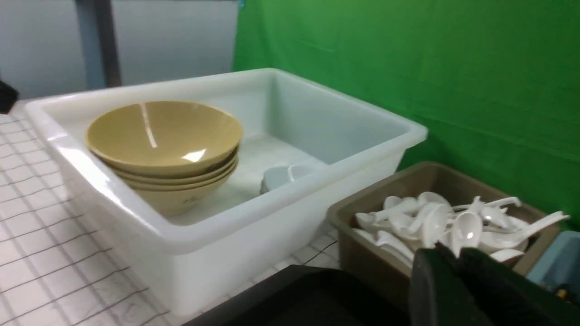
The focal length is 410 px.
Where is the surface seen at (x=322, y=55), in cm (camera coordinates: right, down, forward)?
(5.2, -24.6, 87.9)

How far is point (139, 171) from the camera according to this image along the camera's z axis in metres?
0.523

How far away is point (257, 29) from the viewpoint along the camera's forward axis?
3.313 feet

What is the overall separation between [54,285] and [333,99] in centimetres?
55.6

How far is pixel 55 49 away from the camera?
99.4 cm

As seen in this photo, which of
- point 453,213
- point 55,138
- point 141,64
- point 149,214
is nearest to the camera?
point 149,214

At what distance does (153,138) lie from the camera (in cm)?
67.3

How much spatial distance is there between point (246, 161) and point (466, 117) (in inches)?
16.32

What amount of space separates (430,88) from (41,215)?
652 mm

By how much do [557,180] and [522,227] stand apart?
8.8 cm

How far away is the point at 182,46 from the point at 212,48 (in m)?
0.091

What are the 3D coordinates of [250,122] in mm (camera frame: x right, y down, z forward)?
(-107, -109, 926)

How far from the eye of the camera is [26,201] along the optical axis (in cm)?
62.7

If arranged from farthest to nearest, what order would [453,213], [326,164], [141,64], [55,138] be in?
[141,64]
[326,164]
[453,213]
[55,138]

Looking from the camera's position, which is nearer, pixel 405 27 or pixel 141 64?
pixel 405 27

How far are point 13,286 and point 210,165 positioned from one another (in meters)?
0.271

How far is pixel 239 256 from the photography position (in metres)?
0.486

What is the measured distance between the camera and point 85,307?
1.543 ft

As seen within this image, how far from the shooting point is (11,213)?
1.963ft

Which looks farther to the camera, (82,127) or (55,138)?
(82,127)

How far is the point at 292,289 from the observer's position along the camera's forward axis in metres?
0.507

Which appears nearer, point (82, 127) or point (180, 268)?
point (180, 268)

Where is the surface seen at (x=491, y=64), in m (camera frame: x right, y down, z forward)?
(0.298, -0.164, 0.639)
